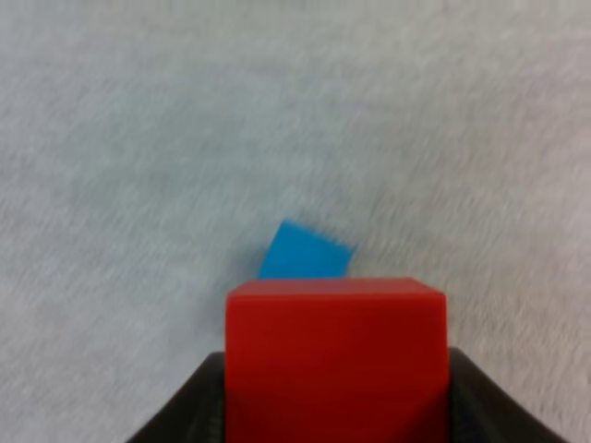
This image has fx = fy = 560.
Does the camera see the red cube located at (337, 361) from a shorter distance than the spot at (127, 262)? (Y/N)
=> Y.
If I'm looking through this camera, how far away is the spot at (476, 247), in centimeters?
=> 31.9 cm.
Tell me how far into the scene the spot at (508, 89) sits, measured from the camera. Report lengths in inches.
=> 13.7 in.
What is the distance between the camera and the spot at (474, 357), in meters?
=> 0.302 m.
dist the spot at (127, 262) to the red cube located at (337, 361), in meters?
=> 0.241 m.
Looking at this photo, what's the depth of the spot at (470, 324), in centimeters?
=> 30.7 cm.
